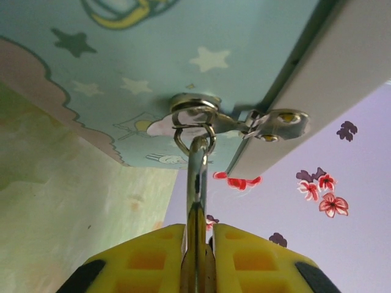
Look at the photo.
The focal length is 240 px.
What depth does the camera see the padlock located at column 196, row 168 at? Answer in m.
0.064 m
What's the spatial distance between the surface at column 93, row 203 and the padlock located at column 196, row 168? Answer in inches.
4.9 in
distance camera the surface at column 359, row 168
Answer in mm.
598 mm
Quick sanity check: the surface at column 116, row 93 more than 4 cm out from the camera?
Yep
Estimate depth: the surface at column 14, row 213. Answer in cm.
9.6 cm
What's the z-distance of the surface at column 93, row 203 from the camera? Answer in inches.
6.4 in
